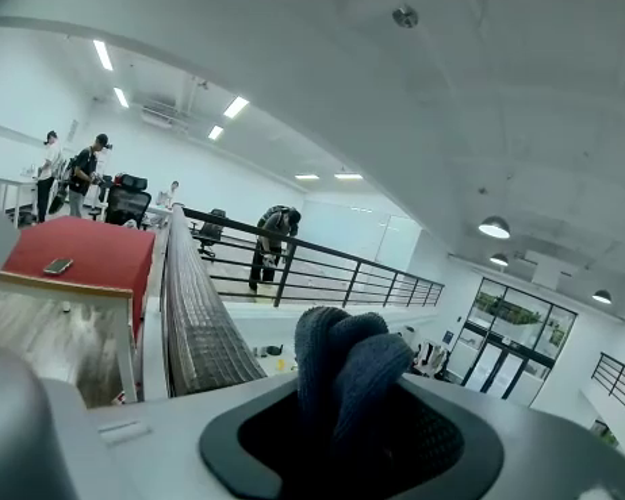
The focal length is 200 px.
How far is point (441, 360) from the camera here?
198.02 inches

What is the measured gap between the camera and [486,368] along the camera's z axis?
429.8 centimetres

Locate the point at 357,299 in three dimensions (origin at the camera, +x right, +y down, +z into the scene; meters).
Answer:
(0.832, 0.919, 3.665)

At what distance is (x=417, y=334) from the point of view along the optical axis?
5.976 meters

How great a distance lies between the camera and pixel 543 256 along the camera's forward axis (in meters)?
2.830

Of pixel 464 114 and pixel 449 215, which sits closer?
pixel 464 114

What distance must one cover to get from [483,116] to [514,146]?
665 millimetres

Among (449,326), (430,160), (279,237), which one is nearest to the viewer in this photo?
(279,237)

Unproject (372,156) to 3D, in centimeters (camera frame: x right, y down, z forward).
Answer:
(71.0, -119.9, 242.4)

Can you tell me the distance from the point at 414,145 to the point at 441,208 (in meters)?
1.759

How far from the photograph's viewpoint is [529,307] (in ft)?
12.535

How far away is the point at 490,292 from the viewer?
4790 millimetres

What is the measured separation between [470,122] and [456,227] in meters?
3.254

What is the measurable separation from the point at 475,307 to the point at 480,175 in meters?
4.455

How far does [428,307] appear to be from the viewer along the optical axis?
5.295 meters

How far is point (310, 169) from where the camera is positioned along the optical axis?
6261mm

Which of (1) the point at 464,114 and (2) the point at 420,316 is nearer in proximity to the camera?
(1) the point at 464,114

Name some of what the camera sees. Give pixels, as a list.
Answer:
- cloth (337, 352)
